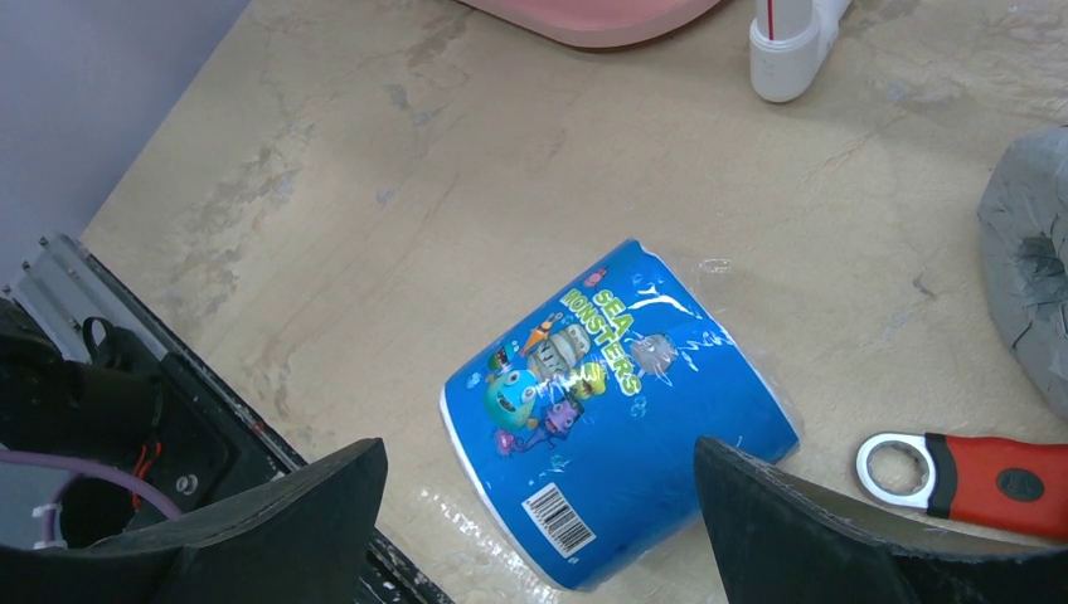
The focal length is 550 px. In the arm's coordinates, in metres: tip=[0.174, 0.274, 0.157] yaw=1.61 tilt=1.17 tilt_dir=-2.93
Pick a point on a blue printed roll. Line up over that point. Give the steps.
Blue printed roll: pixel (579, 405)
Where the gripper would land: (585, 462)
Gap right in the picture ≈ 0.001 m
Gap up in the picture ≈ 0.018 m
Picture right, in the arm's axes = (cos(yaw), sin(yaw)) = (cos(1.61), sin(1.61)) = (-0.039, 0.999)
Picture up, in the arm's axes = (-sin(yaw), cos(yaw)) = (-0.999, -0.039)
Move = gap right · picture right + gap up · picture up = 0.001 · (-0.039, 0.999) + 0.018 · (-0.999, -0.039) = (-0.018, 0.000) m
Target = tip + move = (0.174, 0.274) + (-0.018, 0.000) = (0.156, 0.274) m
Length of the move = √((-0.018)² + 0.000²) = 0.018 m
Lined up before moving (within 0.02 m)? 0.018 < 0.02, so yes
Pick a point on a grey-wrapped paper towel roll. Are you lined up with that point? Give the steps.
Grey-wrapped paper towel roll: pixel (1025, 198)
Where the gripper would land: (585, 462)
Gap right in the picture ≈ 0.160 m
Gap up in the picture ≈ 0.088 m
Picture right, in the arm's axes = (cos(yaw), sin(yaw)) = (cos(1.61), sin(1.61)) = (-0.039, 0.999)
Picture up, in the arm's axes = (-sin(yaw), cos(yaw)) = (-0.999, -0.039)
Move = gap right · picture right + gap up · picture up = 0.160 · (-0.039, 0.999) + 0.088 · (-0.999, -0.039) = (-0.094, 0.156) m
Target = tip + move = (0.174, 0.274) + (-0.094, 0.156) = (0.080, 0.430) m
Length of the move = √((-0.094)² + 0.156²) = 0.182 m
Lined up (within 0.02 m)? 0.182 ≥ 0.02, so no
